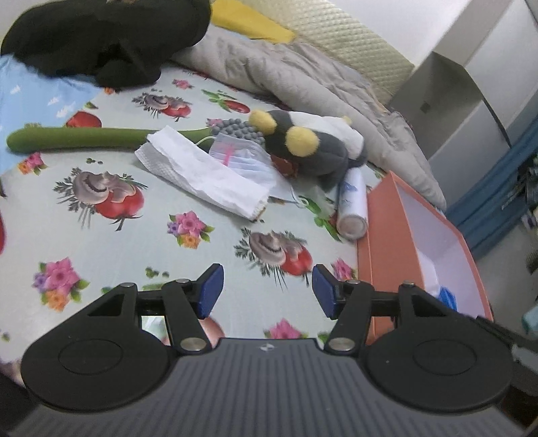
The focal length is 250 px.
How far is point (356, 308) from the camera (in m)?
0.080
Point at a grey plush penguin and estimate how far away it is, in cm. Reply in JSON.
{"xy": [313, 151], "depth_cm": 40.5}
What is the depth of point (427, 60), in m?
1.526
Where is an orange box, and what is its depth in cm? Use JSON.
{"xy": [380, 242], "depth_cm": 39.4}
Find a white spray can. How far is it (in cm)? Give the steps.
Position in the image: (351, 205)
Edges: (337, 204), (367, 204)
Apparent size = 367 − 337 = 30 px
Real size ≈ 5.8 cm
Distance from the camera = focal length × real size ÷ apparent size = 250 × 5.8 ÷ 30 = 48.3 cm
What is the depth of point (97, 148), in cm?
29.6
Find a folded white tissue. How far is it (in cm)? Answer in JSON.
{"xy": [202, 175], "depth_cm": 34.8}
